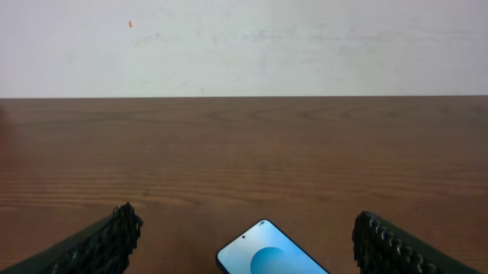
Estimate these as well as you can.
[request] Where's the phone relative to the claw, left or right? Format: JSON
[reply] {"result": "right"}
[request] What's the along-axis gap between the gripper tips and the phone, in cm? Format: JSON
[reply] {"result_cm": 10.4}
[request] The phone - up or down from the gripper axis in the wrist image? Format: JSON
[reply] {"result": "down"}
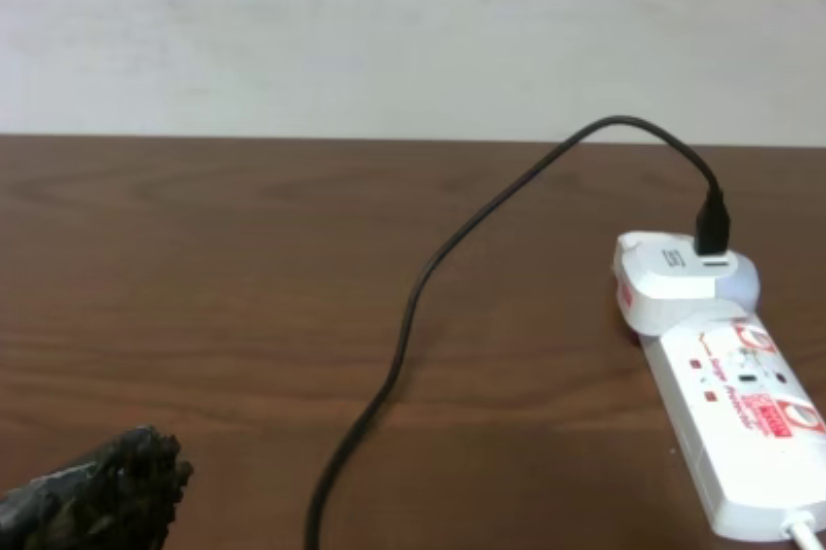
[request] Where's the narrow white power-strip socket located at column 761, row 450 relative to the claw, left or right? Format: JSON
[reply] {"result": "right"}
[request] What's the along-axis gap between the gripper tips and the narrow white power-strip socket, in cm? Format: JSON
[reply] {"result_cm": 14.7}
